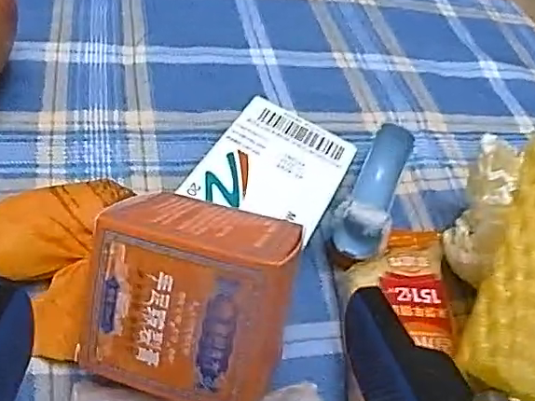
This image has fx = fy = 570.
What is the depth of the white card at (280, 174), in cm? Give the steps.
Physical size ≈ 5.0 cm
Opposite edges: (215, 142), (333, 201)
Size in pixels = √((333 - 215)² + (201 - 142)²) = 132 px
Depth = focal length · physical size / size in pixels = 570 · 5.0 / 132 = 21.6 cm
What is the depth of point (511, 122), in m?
0.291
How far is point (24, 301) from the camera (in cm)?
10.9
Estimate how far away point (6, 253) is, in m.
0.176
